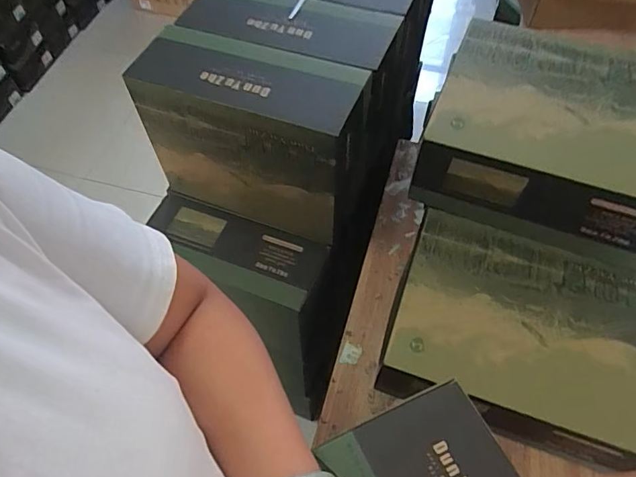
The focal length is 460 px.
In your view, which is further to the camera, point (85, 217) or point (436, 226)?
point (436, 226)

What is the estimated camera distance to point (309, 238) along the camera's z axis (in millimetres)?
778

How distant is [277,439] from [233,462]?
0.033m

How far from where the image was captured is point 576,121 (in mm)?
600

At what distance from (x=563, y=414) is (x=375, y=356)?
0.256 metres

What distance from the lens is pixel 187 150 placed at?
28.59 inches

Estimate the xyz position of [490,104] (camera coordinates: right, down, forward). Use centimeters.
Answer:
(22.0, -17.1, 60.9)

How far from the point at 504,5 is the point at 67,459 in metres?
1.589

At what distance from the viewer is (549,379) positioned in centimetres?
55.7

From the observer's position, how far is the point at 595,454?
1.843 feet

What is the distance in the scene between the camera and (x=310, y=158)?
24.37 inches

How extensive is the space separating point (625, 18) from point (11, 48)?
2.350m

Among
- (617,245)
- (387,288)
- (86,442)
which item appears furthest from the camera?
(387,288)

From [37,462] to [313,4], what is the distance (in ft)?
2.365

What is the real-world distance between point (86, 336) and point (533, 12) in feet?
4.111

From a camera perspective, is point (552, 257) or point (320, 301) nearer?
point (552, 257)

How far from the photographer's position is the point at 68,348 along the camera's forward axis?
208 millimetres

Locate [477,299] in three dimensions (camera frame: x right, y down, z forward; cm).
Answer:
(20.9, 8.1, 61.5)

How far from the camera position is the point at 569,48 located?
67.8 cm

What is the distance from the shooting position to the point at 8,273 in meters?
0.207

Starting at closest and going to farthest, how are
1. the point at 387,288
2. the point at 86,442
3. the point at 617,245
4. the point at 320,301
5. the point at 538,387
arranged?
the point at 86,442
the point at 538,387
the point at 617,245
the point at 387,288
the point at 320,301

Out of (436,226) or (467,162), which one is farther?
(436,226)

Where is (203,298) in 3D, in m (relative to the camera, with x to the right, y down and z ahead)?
(-0.092, 0.048, 0.358)
